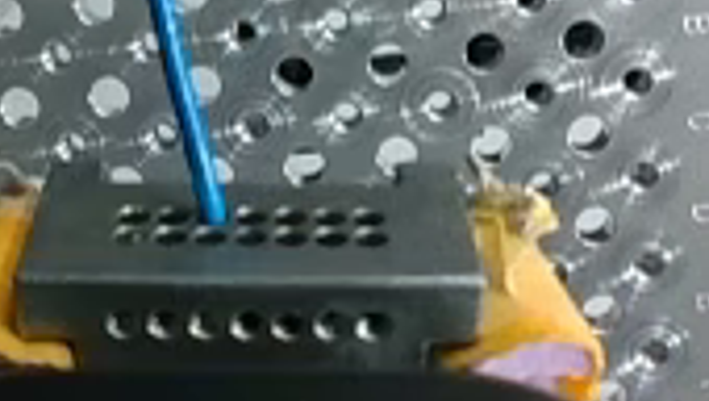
Which is nearest the camera out of the point at (531,348) and the point at (473,390)?
Answer:
point at (473,390)
Quick one: depth of the point at (419,48), in inches?
Answer:
10.3
what is distance of the point at (577,286) to the camera
In inches, please.
Answer:
10.9
Tell me the distance from the viewpoint to the point at (114,73). In inches, please.
Answer:
10.4
Find the distance between the point at (519,181) and the camera. In inches, please.
Answer:
10.6
For this image, determine the depth of the point at (439,77). In inches, please.
Answer:
10.4
If you measured straight from the point at (531,348) to the point at (577,286) with a ruler, what would you get, in inches?
Answer:
6.4
